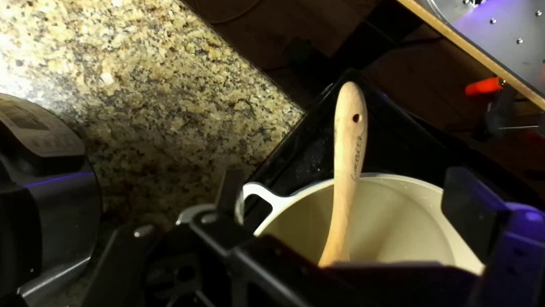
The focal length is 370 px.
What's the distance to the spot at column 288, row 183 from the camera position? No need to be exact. ~415mm.
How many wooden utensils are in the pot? Just one.
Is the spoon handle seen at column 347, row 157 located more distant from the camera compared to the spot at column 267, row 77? No.
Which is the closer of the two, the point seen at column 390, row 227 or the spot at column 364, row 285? The spot at column 364, row 285.
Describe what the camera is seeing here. A wooden utensil rests in a cream-coloured pot beside a speckled granite countertop, with dark gripper parts along the bottom of the view.
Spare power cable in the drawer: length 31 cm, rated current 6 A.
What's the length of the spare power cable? The spare power cable is 31 cm long.
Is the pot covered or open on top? The pot is open, with no lid on it.
